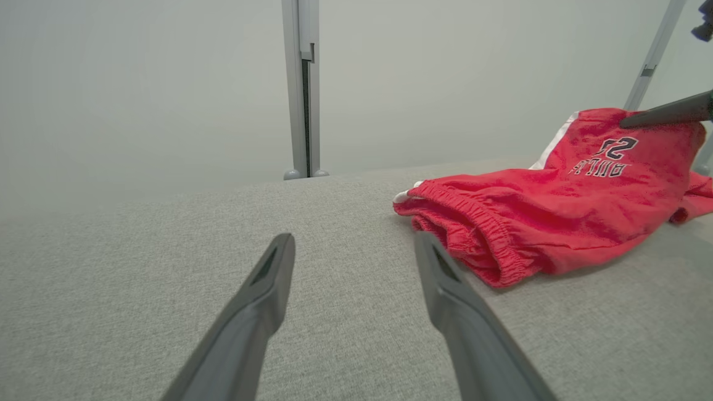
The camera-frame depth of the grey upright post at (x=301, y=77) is 63.9cm.
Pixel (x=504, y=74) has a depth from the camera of 76.6cm.
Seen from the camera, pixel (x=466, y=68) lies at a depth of 72.4cm.
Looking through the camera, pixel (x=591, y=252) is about 22.1cm away.
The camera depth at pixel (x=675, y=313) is 20.7cm.
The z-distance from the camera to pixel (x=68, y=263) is 23.5cm.
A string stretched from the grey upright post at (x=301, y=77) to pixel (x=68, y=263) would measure 51.8cm.
